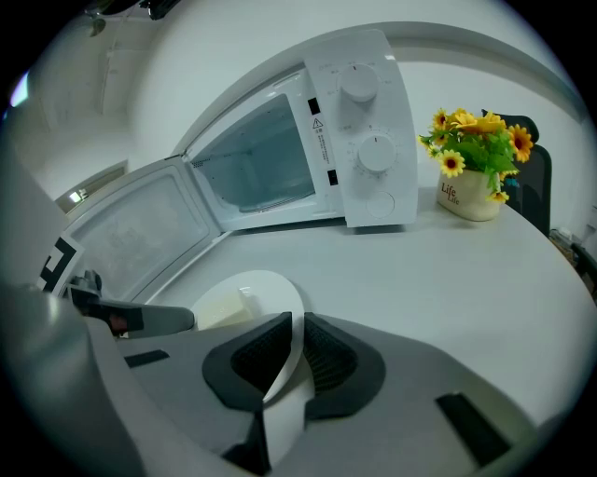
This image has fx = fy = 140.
Of the spot at pixel 282,123 and the control panel at 366,131, which lies nearer to the camera?
Answer: The control panel at 366,131
How far are the spot at pixel 338,195 and the control panel at 366,131 from each other (m)?
Answer: 0.099 m
Which is the closer of the two, the spot at pixel 218,163 or the plate at 267,292?
Answer: The plate at 267,292
Where along the depth axis is the spot at pixel 215,295, counting from the camera (m)?
Answer: 0.155 m
Please report the distance between the lens and the food at 221,306. Give it in m.
Answer: 0.133 m
